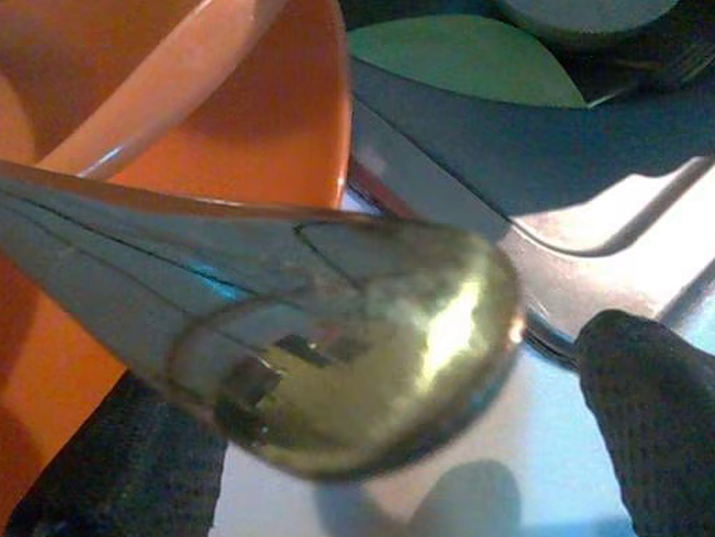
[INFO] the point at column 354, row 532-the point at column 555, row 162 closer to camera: The point at column 354, row 532
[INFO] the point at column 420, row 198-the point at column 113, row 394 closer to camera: The point at column 113, row 394
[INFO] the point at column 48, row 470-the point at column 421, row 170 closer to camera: The point at column 48, row 470
